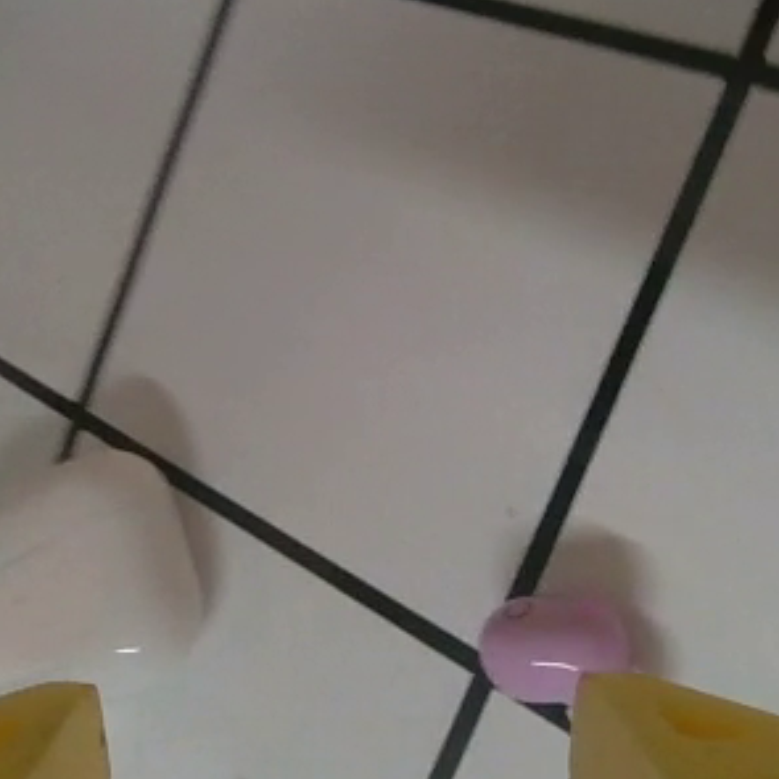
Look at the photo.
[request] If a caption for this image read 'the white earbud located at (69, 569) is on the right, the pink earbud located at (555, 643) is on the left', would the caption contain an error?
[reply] Yes.
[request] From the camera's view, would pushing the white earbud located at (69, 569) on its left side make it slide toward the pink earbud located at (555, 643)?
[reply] Yes.
